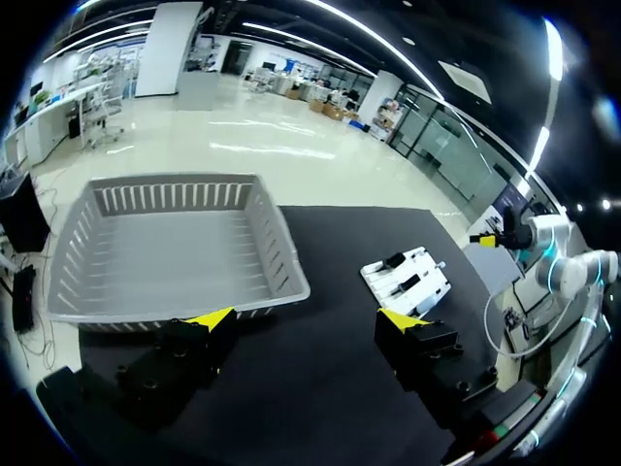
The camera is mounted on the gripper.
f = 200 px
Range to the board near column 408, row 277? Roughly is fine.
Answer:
0.4 m
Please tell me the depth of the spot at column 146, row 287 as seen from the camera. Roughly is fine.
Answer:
0.2 m
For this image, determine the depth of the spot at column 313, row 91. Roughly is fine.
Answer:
5.4 m
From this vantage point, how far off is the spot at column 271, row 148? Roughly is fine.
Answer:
2.5 m
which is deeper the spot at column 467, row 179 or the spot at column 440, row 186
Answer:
the spot at column 440, row 186
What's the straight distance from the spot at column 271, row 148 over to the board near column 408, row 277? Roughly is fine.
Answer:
2.5 m
